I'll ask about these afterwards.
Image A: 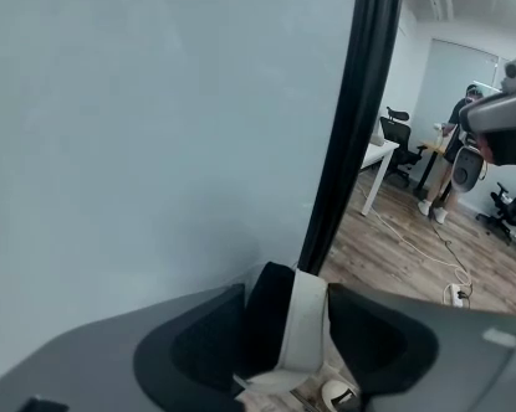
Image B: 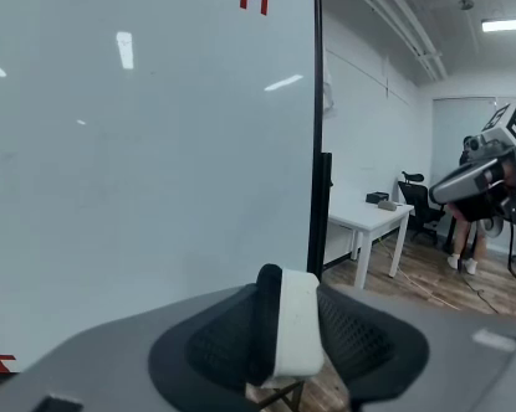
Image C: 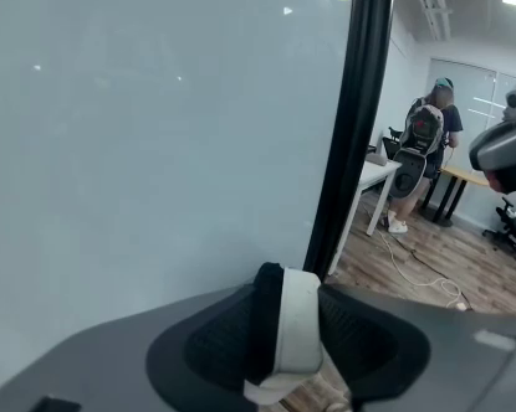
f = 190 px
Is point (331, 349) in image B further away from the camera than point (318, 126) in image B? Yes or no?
No.
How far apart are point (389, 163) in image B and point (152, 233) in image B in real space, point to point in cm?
About 272cm, straight-line.
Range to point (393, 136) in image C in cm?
Approximately 204cm.
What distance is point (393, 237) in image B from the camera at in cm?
Depth: 236cm.
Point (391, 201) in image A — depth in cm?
Roughly 189cm.
